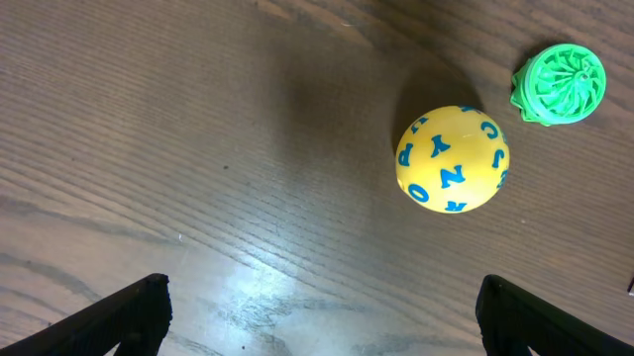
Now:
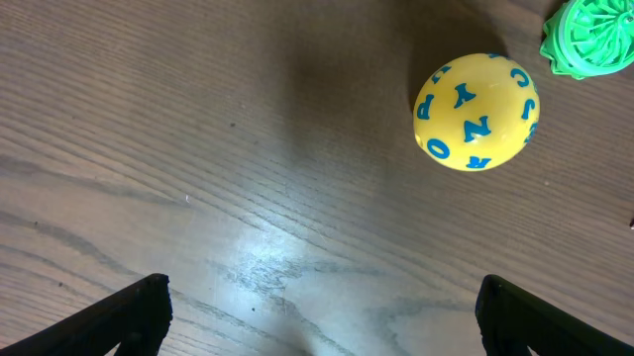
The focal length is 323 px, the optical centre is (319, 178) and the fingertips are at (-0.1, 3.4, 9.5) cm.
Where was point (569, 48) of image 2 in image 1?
[535, 100]
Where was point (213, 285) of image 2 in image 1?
[203, 323]
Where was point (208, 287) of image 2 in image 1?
[198, 325]
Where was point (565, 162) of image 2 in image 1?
[539, 201]
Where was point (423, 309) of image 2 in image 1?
[410, 345]
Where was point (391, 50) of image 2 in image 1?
[375, 99]
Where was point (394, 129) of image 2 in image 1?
[379, 171]
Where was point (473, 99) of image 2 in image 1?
[448, 150]
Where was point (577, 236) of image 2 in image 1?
[554, 273]
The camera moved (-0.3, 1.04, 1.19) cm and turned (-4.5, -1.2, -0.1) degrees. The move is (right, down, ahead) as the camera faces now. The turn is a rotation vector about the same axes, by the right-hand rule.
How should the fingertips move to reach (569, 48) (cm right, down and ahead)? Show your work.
Same point in image 1: (535, 100)
Lens distortion: small
Without the rotation = (535, 100) rotated by (4.5, 1.2, 0.1) degrees = (550, 72)
Shift in y = 72 − 48 = 24 px
Pixels from centre = 72 − 178 = -106 px
Depth = (focal length × move down − pixels from centre × move ahead) / shift = (323 × 1.04 − (-106) × 1.19) / 24 = (335.92 − (-126.14)) / 24 = 462.06 / 24 = 19.3 cm
Right of the camera ≈ 15.2 cm
Down from the camera ≈ -7.9 cm
From the fingertips = (right, down, depth) − fingertips = (15.2, -7.9, 19.3) − (-0.1, 3.4, 9.5) = (15.3, -11.3, 9.8) cm
Between the fingers? no
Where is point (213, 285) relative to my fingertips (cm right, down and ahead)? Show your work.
Same point in image 1: (203, 323)
Lens distortion: small
Without the rotation = (203, 323) rotated by (4.5, 1.2, 0.1) degrees = (214, 292)
Shift in y = 292 − 285 = 7 px, too small to triangulate
Estimated depth ≈ 23.9 cm
Right of the camera = (x − centre x) × depth / focal length = (213 − 319) × 23.9 / 323 = -7.8 cm
Down from the camera = (y − centre y) × depth / focal length = (285 − 178) × 23.9 / 323 = 7.9 cm
From the fingertips = (right, down, depth) − fingertips = (-7.8, 7.9, 23.9) − (-0.1, 3.4, 9.5) = (-7.7, 4.5, 14.4) cm
Between the fingers? no
